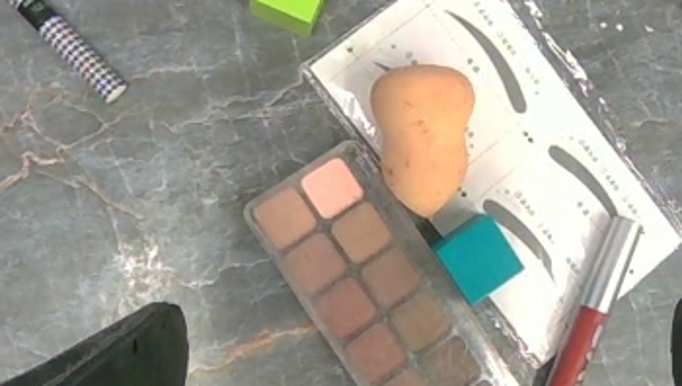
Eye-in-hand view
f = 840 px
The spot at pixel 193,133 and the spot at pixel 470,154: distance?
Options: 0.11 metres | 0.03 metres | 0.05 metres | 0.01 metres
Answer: 0.11 metres
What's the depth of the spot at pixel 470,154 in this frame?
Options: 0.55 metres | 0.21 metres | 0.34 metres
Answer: 0.34 metres
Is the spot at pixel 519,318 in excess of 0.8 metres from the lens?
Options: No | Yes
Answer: No
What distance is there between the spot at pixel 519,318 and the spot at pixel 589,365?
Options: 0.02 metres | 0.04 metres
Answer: 0.04 metres
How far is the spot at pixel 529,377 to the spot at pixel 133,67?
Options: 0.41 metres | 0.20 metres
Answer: 0.20 metres
